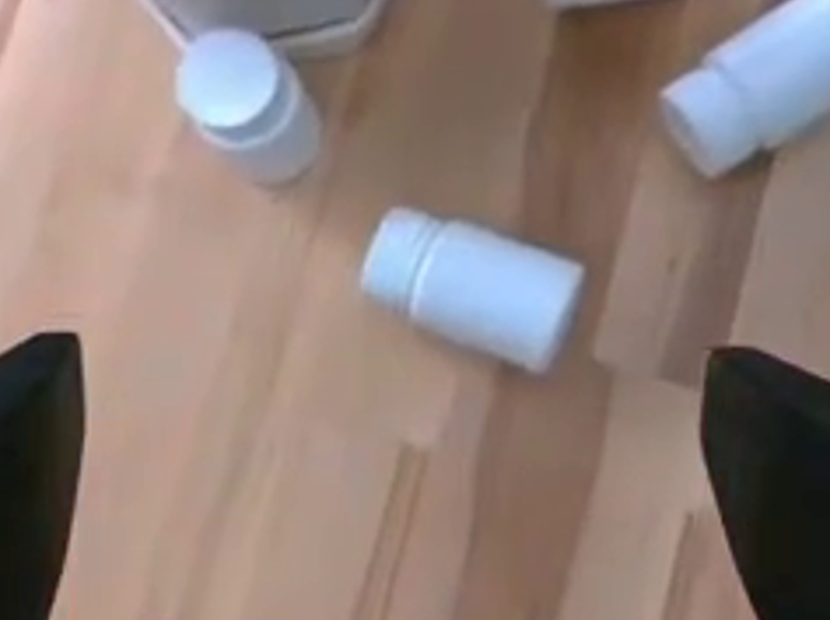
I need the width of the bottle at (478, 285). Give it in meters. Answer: 0.038 m.
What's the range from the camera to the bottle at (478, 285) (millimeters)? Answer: 384 mm.
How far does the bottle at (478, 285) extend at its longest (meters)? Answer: 0.071 m.
